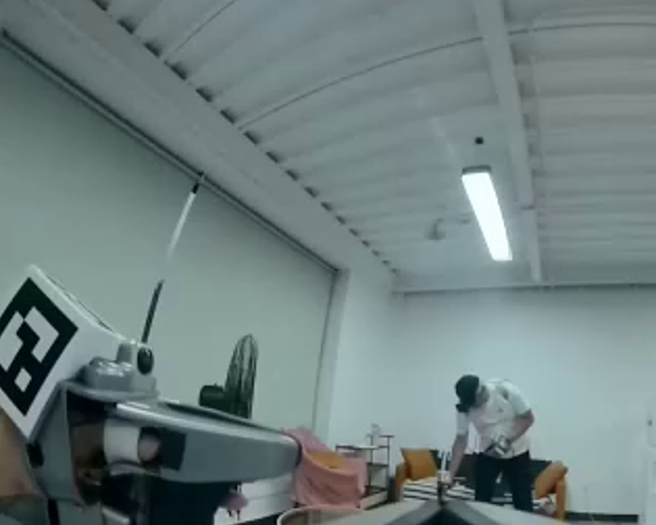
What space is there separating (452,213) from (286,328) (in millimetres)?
1865

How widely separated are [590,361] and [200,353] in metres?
3.678

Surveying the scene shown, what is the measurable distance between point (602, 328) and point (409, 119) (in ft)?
9.492

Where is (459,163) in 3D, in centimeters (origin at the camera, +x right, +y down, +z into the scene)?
(90.9, -76.9, 220.7)

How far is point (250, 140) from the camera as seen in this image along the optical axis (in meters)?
2.597

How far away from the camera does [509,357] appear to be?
2963 mm

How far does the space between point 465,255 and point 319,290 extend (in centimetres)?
165.2

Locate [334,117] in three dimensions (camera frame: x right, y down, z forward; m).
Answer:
(0.002, -0.976, 2.195)

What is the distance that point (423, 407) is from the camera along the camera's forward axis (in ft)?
10.827

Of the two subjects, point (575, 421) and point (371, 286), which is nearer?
point (575, 421)

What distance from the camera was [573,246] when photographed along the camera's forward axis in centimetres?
254.1

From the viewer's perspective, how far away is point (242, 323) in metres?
2.691

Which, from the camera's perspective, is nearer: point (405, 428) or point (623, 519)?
point (623, 519)

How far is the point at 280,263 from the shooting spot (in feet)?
10.130

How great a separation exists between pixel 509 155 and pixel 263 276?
2.206m

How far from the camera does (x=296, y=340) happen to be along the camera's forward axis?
3.092 meters

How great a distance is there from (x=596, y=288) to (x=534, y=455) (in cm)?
208.1

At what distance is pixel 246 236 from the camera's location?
2858 millimetres

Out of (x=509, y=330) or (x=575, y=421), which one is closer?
(x=575, y=421)

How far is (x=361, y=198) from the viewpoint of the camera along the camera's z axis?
115.79 inches

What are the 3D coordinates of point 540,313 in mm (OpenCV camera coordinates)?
(2365, 496, 2964)
